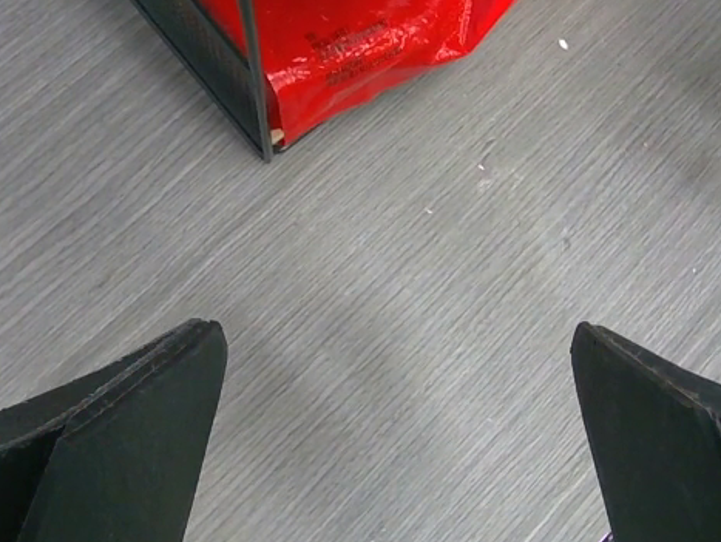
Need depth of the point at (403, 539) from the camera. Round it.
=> 0.27 meters.
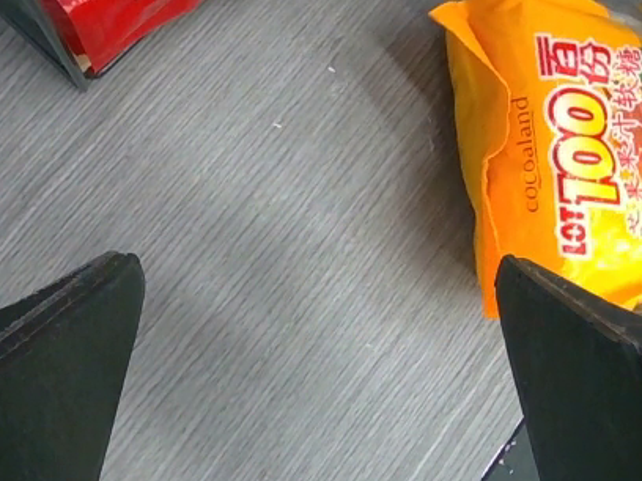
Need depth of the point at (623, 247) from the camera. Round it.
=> 0.22 meters.
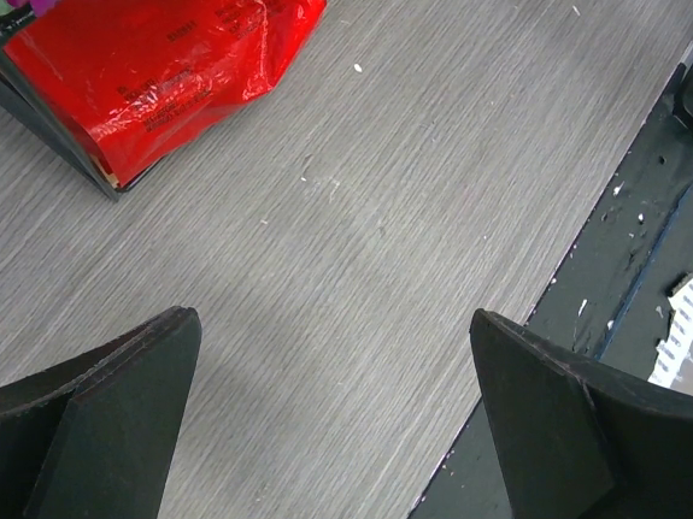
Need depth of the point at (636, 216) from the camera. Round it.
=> 0.35 meters.
